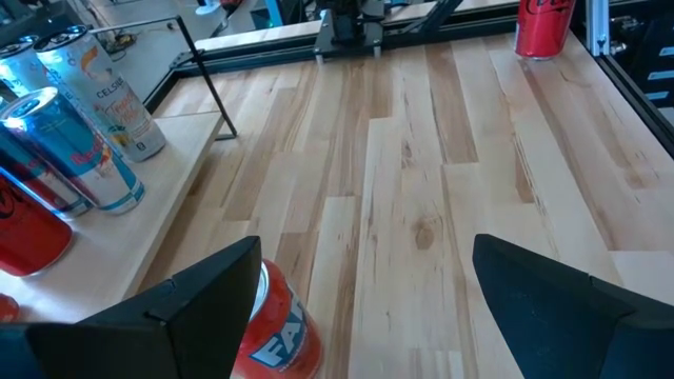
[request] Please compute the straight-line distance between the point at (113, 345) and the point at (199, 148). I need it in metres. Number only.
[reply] 0.437
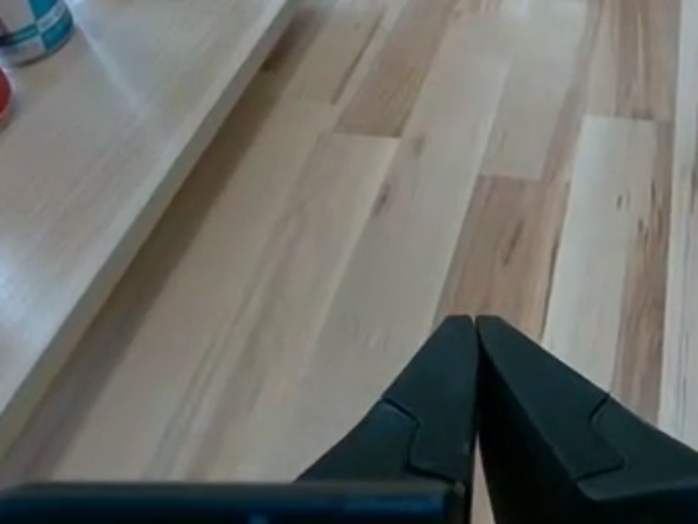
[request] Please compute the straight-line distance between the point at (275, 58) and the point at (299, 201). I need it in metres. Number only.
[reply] 0.127
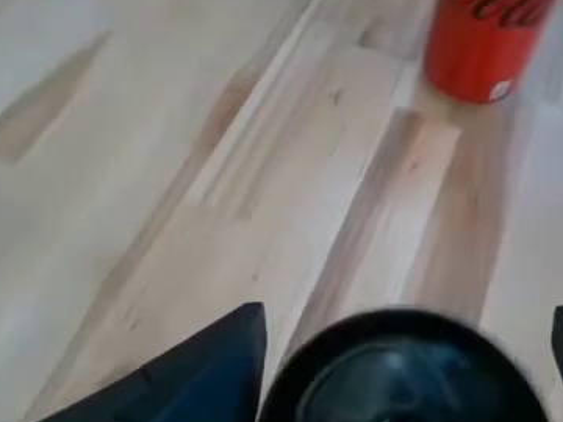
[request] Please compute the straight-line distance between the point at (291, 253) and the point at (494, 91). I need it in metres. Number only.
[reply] 0.165
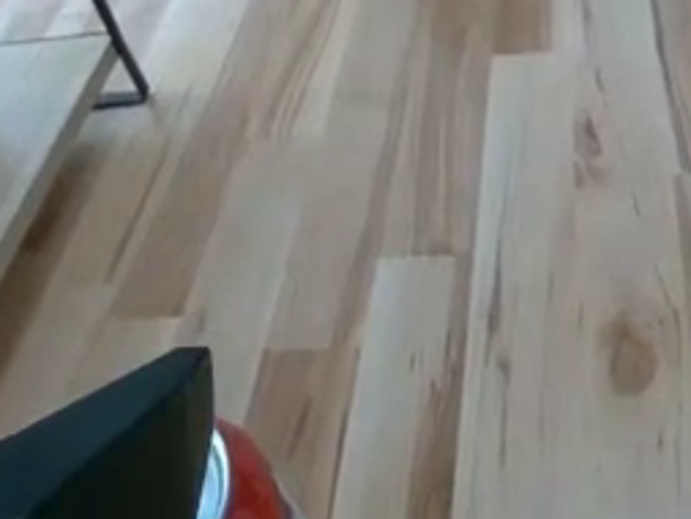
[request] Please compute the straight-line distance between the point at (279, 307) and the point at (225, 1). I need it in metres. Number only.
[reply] 0.280
